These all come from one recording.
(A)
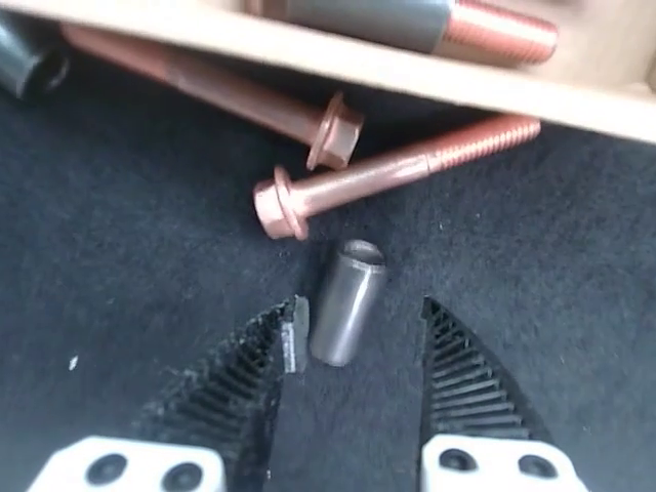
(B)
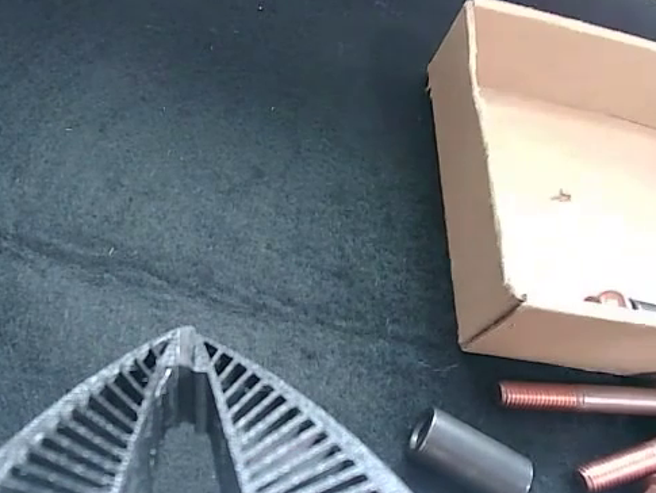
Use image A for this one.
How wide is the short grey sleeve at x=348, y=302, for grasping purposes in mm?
18 mm
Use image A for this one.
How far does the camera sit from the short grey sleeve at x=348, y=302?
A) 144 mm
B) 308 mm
A
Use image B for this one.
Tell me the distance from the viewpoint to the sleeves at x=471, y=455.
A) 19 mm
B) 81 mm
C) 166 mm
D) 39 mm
C
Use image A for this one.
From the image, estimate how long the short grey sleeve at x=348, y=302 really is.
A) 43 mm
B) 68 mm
A
